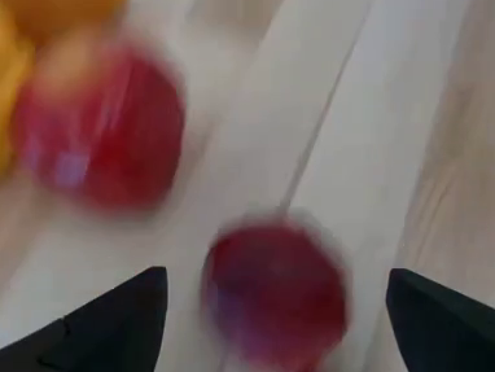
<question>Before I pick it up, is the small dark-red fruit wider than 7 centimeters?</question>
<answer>no</answer>
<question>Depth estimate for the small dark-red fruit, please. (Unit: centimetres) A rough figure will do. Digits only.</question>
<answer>11</answer>
